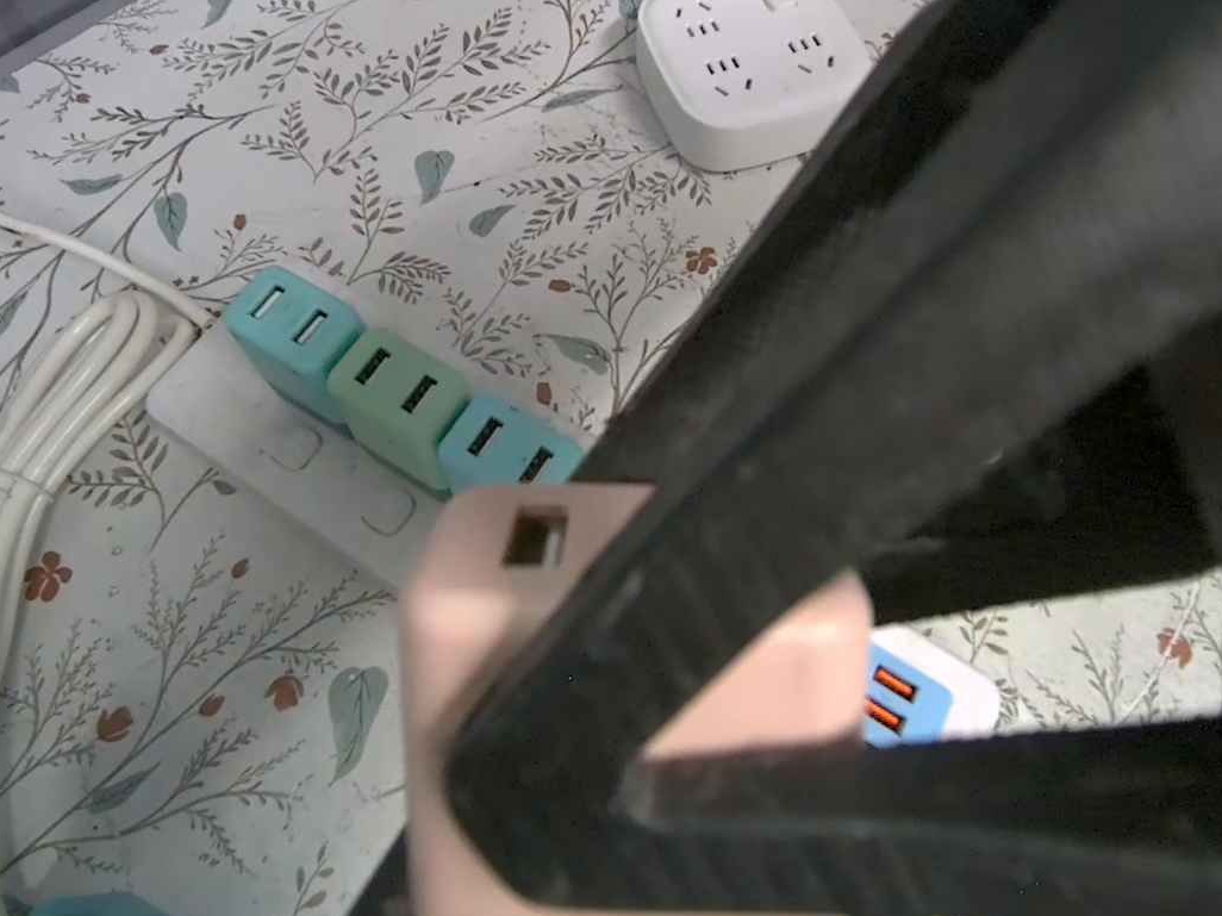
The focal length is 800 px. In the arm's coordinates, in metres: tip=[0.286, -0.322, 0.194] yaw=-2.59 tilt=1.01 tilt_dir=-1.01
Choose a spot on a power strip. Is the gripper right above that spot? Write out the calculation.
Power strip: pixel (228, 419)
Where the gripper would land: (621, 854)
Error right in the picture ≈ -0.143 m
Error up in the picture ≈ 0.136 m
Picture right, in the arm's axes = (cos(yaw), sin(yaw)) = (cos(-2.59), sin(-2.59)) = (-0.852, -0.524)
Picture up, in the arm's axes = (-sin(yaw), cos(yaw)) = (0.524, -0.852)
Move = error right × picture right + error up × picture up = -0.143 × (-0.852, -0.524) + 0.136 × (0.524, -0.852) = (0.193, -0.041) m
Target = tip + move = (0.286, -0.322) + (0.193, -0.041) = (0.479, -0.363) m
Length of the move = √(0.193² + (-0.041)²) = 0.197 m
Lined up (within 0.02 m)? 0.197 ≥ 0.02, so no
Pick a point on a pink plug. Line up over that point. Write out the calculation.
Pink plug: pixel (473, 665)
Where the gripper would land: (621, 854)
Error right in the picture ≈ -0.012 m
Error up in the picture ≈ 0.011 m
Picture right, in the arm's axes = (cos(yaw), sin(yaw)) = (cos(-2.59), sin(-2.59)) = (-0.852, -0.524)
Picture up, in the arm's axes = (-sin(yaw), cos(yaw)) = (0.524, -0.852)
Move = error right × picture right + error up × picture up = -0.012 × (-0.852, -0.524) + 0.011 × (0.524, -0.852) = (0.016, -0.003) m
Target = tip + move = (0.286, -0.322) + (0.016, -0.003) = (0.302, -0.325) m
Length of the move = √(0.016² + (-0.003)²) = 0.016 m
Lined up before moving (within 0.02 m)? 0.016 < 0.02, so yes
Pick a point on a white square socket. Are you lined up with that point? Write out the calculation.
White square socket: pixel (752, 70)
Where the gripper would land: (621, 854)
Error right in the picture ≈ 0.060 m
Error up in the picture ≈ 0.305 m
Picture right, in the arm's axes = (cos(yaw), sin(yaw)) = (cos(-2.59), sin(-2.59)) = (-0.852, -0.524)
Picture up, in the arm's axes = (-sin(yaw), cos(yaw)) = (0.524, -0.852)
Move = error right × picture right + error up × picture up = 0.060 × (-0.852, -0.524) + 0.305 × (0.524, -0.852) = (0.109, -0.291) m
Target = tip + move = (0.286, -0.322) + (0.109, -0.291) = (0.395, -0.613) m
Length of the move = √(0.109² + (-0.291)²) = 0.311 m
Lined up (within 0.02 m)? 0.311 ≥ 0.02, so no
